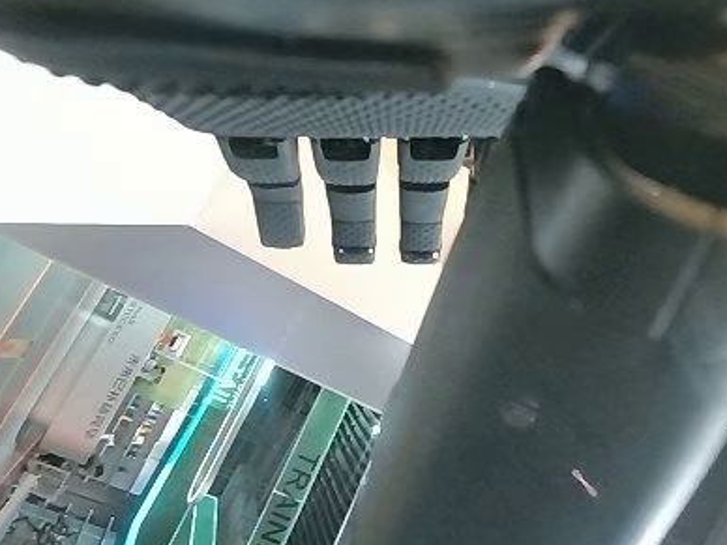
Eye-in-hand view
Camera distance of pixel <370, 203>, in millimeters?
164 millimeters.
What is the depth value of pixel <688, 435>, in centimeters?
5.3 centimeters.
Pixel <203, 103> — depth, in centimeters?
7.7 centimeters.
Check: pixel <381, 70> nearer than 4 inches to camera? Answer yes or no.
Yes.
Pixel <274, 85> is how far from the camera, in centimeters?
6.9 centimeters.
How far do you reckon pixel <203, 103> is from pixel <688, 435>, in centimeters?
6.9 centimeters.
